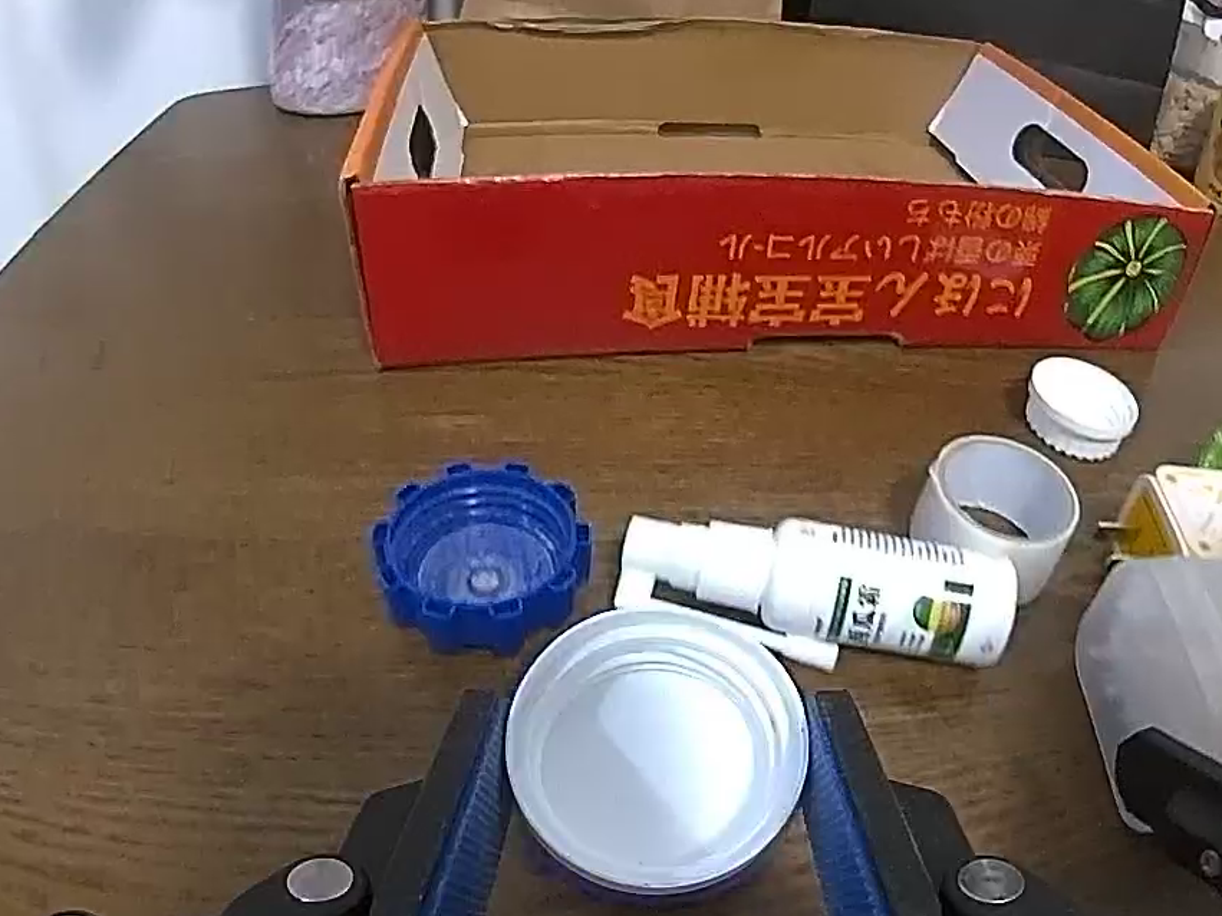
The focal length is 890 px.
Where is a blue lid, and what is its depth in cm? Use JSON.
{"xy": [480, 553], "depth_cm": 21.6}
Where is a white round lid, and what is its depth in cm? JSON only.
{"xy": [655, 728], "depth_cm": 11.3}
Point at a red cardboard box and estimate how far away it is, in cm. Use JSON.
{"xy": [639, 184], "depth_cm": 25.5}
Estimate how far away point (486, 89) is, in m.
0.434
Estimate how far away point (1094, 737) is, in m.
0.197
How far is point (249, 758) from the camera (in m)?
0.182
